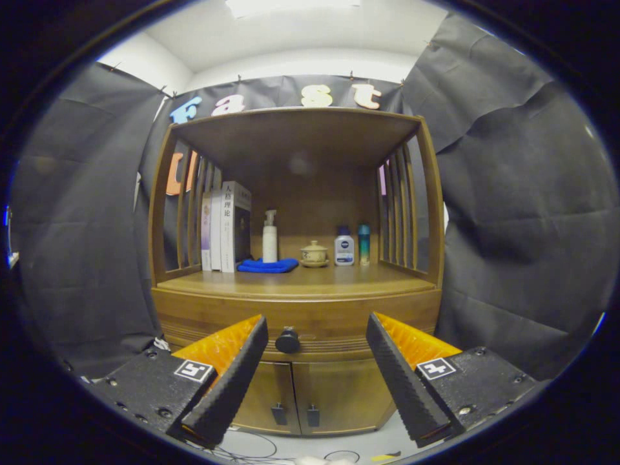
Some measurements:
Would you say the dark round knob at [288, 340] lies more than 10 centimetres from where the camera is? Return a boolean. true
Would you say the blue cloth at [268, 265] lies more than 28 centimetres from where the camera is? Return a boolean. true
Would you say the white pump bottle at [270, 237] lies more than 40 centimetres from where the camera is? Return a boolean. true
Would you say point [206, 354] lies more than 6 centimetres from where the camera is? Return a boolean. true
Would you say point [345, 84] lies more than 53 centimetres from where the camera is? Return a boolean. true
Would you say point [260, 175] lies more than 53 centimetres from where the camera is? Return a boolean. true
